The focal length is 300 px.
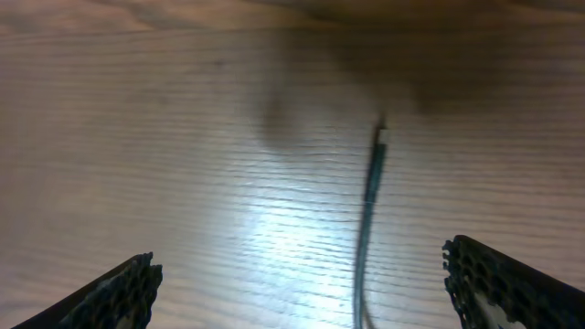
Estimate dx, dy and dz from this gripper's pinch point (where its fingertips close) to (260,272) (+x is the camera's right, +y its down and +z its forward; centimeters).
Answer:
(-1.7, 3.0, 8.0)

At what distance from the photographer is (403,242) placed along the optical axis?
156 millimetres

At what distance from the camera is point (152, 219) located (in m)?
0.180

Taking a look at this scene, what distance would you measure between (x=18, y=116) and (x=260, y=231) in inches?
6.48

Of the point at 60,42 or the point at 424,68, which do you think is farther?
the point at 60,42

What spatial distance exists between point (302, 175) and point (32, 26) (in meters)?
0.173

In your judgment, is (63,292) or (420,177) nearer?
(420,177)

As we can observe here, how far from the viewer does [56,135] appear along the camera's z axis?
17.9 centimetres

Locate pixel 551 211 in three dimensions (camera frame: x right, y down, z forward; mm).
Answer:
(125, 23, 140)

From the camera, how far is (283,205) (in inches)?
6.41

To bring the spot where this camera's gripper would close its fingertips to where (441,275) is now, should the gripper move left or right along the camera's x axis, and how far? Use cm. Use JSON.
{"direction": "right", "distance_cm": 4.4}

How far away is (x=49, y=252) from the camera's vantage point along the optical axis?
0.657 ft

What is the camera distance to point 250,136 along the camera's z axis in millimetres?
157

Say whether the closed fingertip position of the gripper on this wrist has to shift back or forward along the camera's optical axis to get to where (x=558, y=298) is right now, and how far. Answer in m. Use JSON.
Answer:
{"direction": "back", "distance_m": 0.040}

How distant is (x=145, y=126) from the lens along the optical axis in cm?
16.7

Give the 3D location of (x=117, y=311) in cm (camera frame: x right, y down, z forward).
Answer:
(-4.6, 4.0, 7.9)

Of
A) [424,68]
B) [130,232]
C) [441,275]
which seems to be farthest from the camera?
[130,232]

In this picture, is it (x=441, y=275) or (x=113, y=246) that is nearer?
(x=441, y=275)

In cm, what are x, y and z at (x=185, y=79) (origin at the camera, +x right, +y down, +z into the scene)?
(-5.5, -4.4, 15.6)

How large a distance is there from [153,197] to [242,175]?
5.9 cm

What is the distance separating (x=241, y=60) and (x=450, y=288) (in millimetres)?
129

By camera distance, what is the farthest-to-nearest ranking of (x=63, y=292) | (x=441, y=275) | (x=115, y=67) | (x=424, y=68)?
1. (x=63, y=292)
2. (x=115, y=67)
3. (x=424, y=68)
4. (x=441, y=275)

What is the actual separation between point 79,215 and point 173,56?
0.121 meters

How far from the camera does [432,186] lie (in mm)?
147

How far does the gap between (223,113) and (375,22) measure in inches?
3.40

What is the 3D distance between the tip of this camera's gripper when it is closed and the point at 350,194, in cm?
7.1

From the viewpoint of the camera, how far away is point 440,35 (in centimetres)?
13.2
